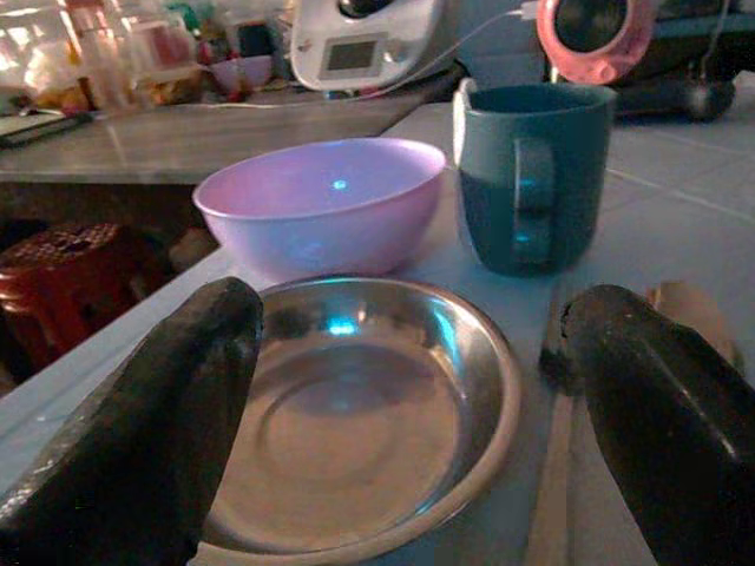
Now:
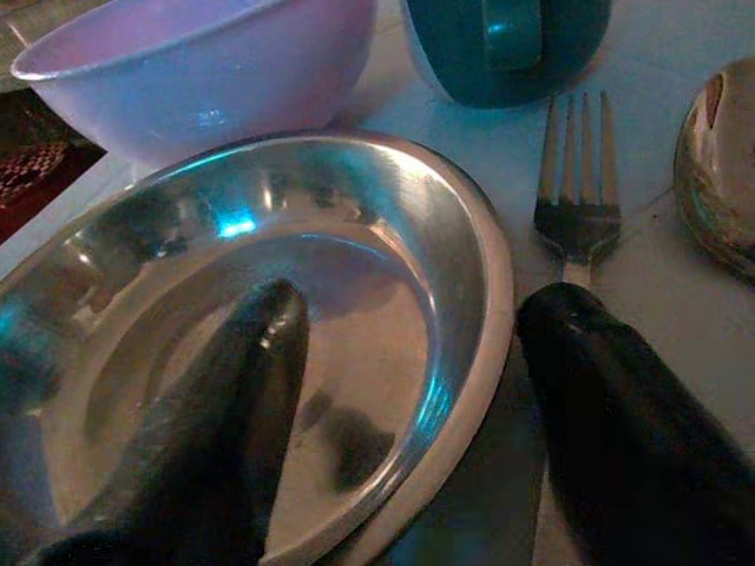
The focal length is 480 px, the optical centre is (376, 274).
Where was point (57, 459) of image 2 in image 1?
hidden
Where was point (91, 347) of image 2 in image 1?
hidden
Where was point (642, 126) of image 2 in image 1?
hidden
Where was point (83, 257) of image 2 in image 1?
hidden
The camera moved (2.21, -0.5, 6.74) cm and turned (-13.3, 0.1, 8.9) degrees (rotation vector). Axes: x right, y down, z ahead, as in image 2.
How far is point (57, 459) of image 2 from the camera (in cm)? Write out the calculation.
Same point in image 1: hidden, so can't triangulate
Depth by eye ≈ 13.3 cm
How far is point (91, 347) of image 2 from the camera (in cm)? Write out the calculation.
Same point in image 1: hidden, so can't triangulate
Depth by eye ≈ 15.5 cm
